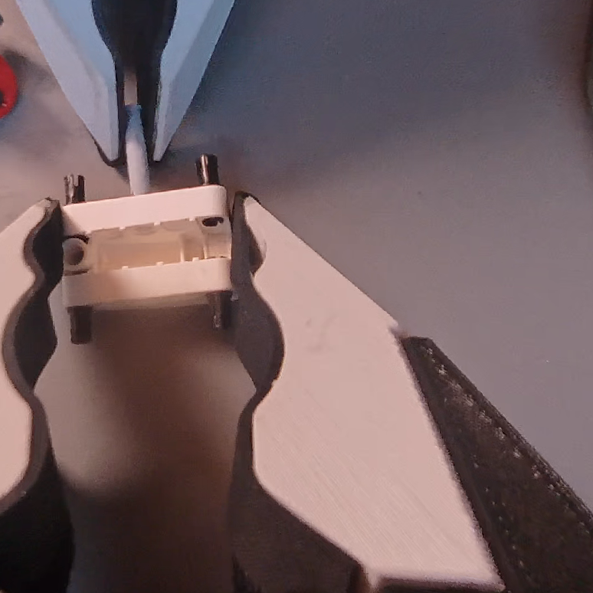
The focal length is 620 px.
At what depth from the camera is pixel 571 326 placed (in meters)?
0.166

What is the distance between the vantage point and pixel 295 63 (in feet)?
0.541

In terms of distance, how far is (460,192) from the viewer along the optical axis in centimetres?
16.7

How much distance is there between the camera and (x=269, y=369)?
0.106 meters

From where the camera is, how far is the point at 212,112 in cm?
15.7

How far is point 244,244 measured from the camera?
127 millimetres

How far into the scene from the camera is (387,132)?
16.7cm
